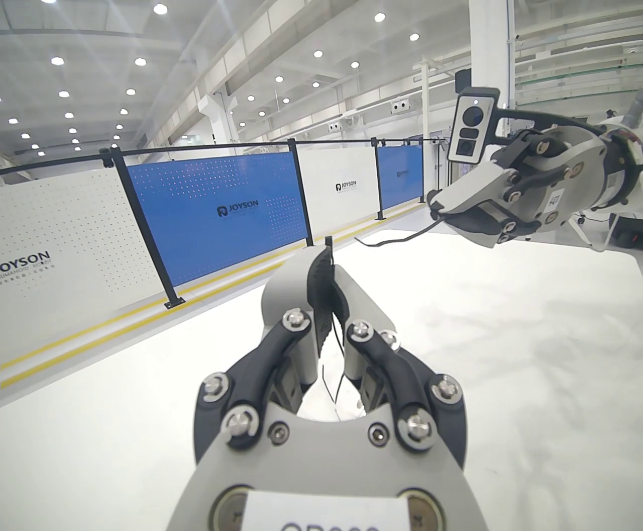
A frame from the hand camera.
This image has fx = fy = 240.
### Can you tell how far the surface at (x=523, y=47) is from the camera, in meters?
3.711 meters

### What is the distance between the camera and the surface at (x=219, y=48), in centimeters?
378.3 centimeters

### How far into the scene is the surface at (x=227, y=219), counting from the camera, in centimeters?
207.2 centimeters

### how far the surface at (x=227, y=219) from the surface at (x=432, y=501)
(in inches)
88.8 inches

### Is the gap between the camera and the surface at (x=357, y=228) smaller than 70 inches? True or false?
false

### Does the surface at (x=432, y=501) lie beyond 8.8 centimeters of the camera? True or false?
false

